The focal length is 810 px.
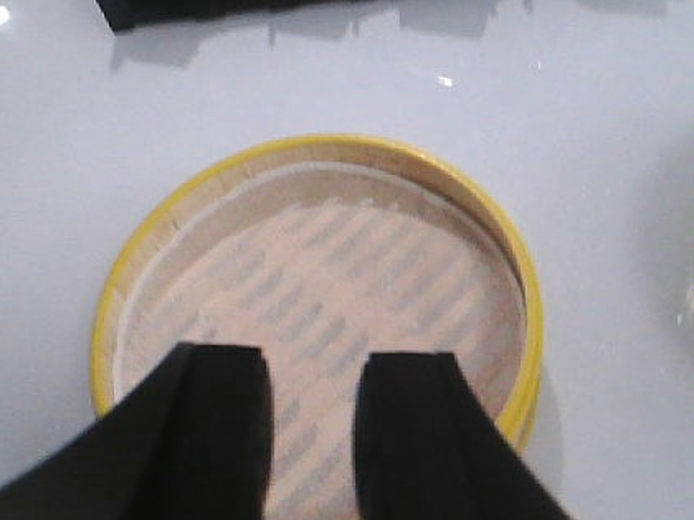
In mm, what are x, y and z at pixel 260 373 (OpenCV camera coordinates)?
(-12, 15, 109)

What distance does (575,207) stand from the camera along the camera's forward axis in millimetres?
475

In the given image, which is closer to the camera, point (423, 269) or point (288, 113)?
point (423, 269)

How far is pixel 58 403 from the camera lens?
0.462m

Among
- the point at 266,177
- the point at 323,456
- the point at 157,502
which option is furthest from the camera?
the point at 266,177

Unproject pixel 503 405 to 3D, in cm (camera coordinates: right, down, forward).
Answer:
(7.1, 6.6, 37.9)

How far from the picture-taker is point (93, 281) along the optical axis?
50.0cm

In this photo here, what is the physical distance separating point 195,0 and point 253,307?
262 millimetres

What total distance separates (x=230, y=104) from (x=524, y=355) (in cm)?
28.4

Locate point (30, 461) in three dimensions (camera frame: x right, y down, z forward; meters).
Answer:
(-0.173, 0.110, 0.446)

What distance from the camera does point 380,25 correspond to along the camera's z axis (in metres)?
0.570

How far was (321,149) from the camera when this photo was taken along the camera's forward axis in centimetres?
46.1

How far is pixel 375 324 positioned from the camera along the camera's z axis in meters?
0.440

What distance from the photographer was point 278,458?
0.409 metres

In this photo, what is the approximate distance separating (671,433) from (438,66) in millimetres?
271

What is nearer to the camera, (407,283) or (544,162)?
(407,283)

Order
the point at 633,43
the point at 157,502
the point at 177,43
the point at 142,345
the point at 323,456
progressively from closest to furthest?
the point at 157,502
the point at 323,456
the point at 142,345
the point at 633,43
the point at 177,43

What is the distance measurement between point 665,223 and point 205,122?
11.71 inches

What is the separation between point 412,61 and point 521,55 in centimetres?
7.2

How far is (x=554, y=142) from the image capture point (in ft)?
1.636

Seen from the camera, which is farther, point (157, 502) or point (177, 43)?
point (177, 43)

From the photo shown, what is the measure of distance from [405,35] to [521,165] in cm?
13.7

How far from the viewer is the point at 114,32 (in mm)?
605
